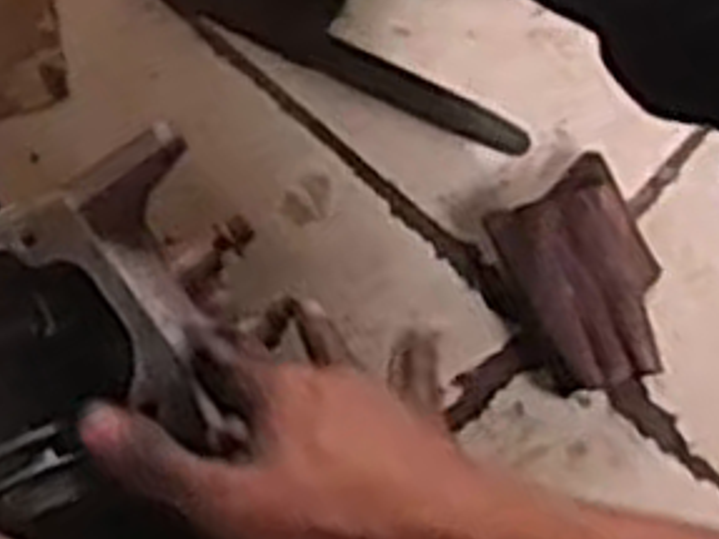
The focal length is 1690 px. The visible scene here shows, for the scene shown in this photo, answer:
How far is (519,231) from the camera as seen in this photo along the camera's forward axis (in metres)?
0.870

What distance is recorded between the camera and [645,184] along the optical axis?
0.888 metres

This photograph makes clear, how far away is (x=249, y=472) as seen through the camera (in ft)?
1.889

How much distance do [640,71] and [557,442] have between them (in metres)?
0.216

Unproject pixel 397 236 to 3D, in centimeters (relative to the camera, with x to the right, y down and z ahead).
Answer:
(2.0, -1.7, 88.3)

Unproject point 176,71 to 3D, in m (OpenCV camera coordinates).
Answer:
(-0.098, -0.106, 0.900)

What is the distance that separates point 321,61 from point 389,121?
4.8 centimetres

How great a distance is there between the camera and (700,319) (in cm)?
88.4

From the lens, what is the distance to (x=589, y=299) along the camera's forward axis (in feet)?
2.815

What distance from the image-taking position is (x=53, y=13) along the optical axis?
911 mm

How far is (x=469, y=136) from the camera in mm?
885

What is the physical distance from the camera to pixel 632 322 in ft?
2.802

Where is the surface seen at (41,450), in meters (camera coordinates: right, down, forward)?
(-0.129, 0.073, 0.689)

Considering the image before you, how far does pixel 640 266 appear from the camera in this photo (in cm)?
88.0
